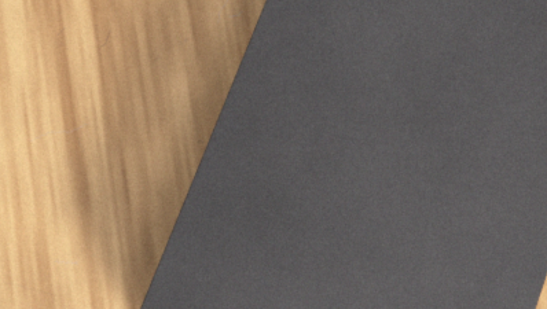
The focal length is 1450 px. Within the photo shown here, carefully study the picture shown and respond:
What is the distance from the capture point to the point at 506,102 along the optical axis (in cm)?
58.4

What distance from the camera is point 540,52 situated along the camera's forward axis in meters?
0.587

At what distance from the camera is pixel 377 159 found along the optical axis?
583mm

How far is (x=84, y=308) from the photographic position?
639 millimetres

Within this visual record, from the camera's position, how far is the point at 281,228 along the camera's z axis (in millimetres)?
579

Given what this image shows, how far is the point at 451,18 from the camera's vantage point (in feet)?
1.951

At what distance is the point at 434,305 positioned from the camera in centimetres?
56.6

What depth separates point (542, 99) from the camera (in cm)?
58.2
